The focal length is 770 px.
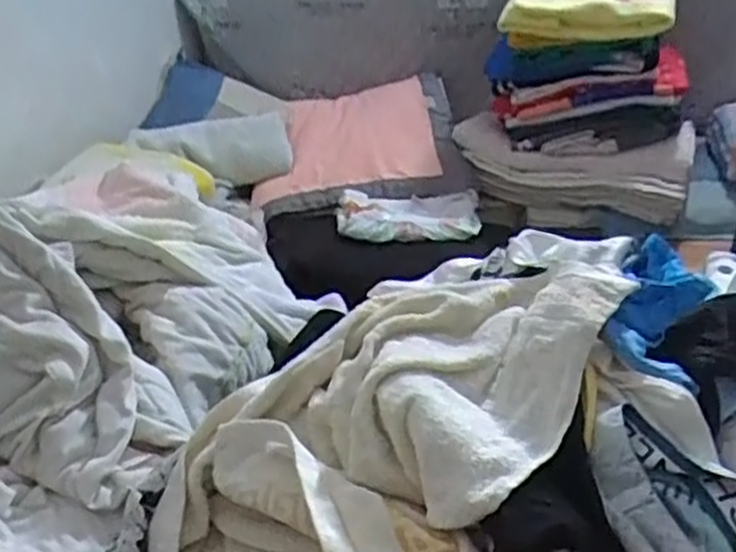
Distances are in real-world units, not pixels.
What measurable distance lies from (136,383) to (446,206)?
77.4 centimetres

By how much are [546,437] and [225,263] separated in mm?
586

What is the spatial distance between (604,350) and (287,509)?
308 mm

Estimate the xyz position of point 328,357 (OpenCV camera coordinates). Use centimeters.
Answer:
(-3.7, 7.8, 73.7)

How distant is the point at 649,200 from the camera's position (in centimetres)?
144.9

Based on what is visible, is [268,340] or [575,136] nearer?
[268,340]

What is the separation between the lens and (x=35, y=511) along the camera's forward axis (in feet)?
2.470

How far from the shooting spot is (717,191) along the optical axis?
1.479 metres

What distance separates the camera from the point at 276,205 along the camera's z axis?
1463 millimetres

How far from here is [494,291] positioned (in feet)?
2.545

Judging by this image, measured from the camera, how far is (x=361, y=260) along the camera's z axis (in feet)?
4.561

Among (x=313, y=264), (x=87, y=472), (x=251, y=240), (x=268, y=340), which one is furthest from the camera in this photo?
(x=313, y=264)

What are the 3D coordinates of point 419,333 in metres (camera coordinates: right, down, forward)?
(0.049, 0.055, 0.738)

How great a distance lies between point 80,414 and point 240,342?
21.5 cm

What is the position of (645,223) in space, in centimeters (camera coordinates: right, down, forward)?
(53.5, -10.2, 149.2)

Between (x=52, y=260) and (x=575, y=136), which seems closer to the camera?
(x=52, y=260)

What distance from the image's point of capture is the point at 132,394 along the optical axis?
0.800m

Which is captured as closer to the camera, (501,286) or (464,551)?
(464,551)

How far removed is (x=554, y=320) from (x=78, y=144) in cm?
115.6

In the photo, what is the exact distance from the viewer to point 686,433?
0.608 m

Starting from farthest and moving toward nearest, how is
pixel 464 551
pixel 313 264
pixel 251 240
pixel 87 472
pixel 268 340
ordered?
1. pixel 313 264
2. pixel 251 240
3. pixel 268 340
4. pixel 87 472
5. pixel 464 551

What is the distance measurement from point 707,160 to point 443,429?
4.000ft

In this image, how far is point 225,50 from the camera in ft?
5.980
